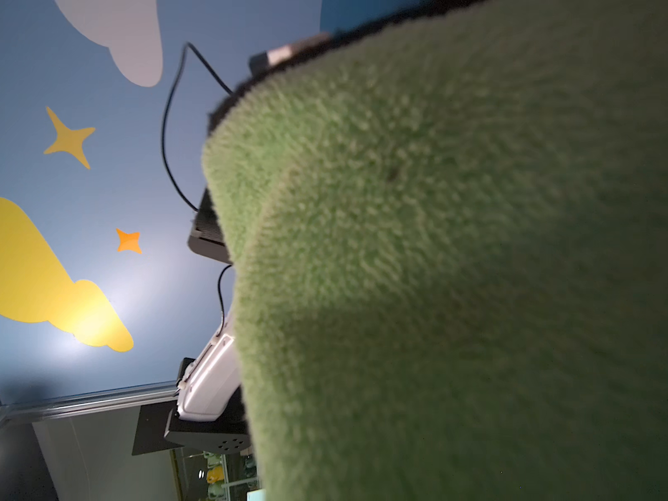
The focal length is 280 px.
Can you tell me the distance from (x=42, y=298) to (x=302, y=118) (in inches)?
35.79

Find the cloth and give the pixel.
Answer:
(480, 261)

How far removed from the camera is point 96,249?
2.126 feet

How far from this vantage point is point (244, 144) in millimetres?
63

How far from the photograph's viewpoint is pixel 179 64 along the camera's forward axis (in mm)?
562

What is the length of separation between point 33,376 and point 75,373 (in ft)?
0.288

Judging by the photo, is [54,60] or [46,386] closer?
[54,60]

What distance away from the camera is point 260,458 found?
0.063 metres

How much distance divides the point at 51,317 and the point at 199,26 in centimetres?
70.7

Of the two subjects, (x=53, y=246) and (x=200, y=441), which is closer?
(x=200, y=441)

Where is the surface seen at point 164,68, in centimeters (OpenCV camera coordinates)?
(-34.0, -34.0, 55.7)

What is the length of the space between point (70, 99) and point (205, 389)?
1.935 feet

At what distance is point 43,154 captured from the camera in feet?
1.847

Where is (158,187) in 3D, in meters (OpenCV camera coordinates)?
(-0.394, -0.132, 0.630)

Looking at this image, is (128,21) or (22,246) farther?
(22,246)

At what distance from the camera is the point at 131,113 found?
1.869ft

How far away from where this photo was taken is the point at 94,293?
0.682 m

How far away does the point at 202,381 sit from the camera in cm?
33.5
